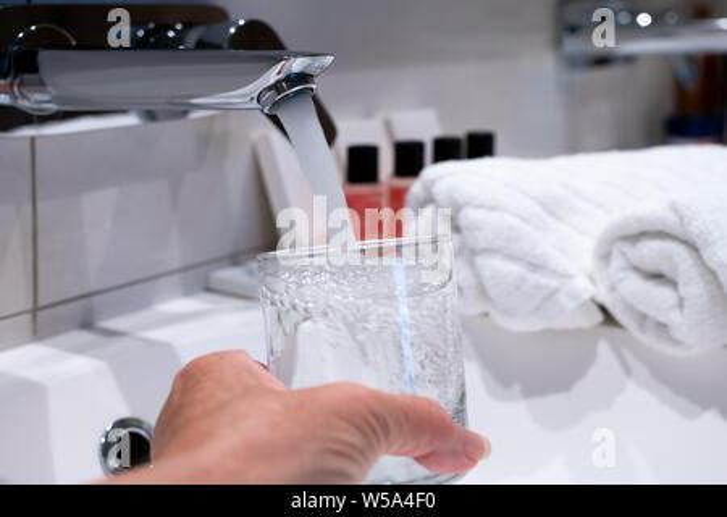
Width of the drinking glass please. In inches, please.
2.8 inches
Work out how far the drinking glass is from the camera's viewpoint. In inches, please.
19.7 inches
